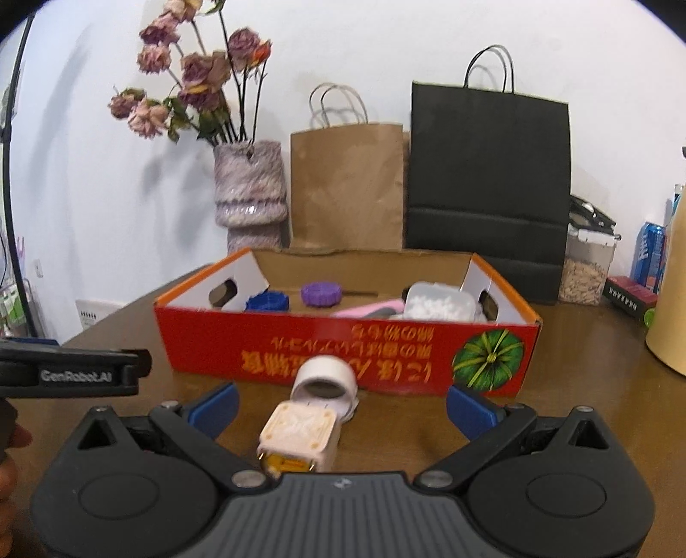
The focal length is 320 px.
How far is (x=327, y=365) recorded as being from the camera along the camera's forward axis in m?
0.222

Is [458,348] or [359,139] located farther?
[359,139]

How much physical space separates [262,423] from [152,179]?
0.738 m

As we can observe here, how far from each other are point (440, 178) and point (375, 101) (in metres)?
0.215

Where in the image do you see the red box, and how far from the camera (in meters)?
[343, 348], 0.239 meters

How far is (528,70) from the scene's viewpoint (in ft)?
1.270

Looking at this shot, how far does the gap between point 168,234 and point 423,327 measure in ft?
2.378

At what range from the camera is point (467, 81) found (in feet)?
1.364

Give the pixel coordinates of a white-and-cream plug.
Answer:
[313,419]

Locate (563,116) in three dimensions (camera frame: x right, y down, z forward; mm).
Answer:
(329, -292, 328)

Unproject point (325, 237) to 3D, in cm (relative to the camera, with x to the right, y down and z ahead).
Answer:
(-3.3, -12.5, 54.1)

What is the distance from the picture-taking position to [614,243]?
0.372 meters

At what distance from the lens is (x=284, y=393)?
257mm

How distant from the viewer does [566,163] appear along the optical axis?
1.161ft

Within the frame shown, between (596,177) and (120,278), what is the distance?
1.252m

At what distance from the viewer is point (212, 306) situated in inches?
13.47

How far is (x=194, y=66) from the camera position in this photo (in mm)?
323

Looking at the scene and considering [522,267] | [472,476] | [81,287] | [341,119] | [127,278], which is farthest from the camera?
[81,287]

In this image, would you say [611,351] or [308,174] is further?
[308,174]
